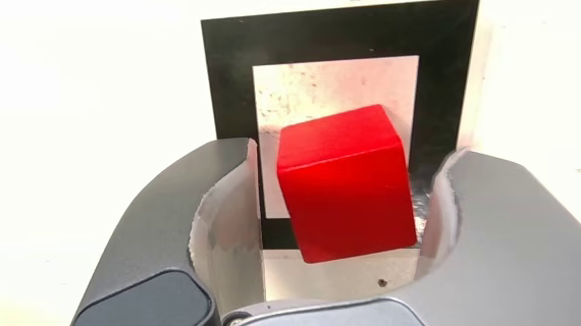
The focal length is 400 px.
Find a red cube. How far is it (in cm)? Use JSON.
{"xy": [341, 168], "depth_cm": 12.8}
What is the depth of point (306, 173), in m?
0.130
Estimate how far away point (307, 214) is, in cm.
13.7
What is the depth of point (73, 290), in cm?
22.5
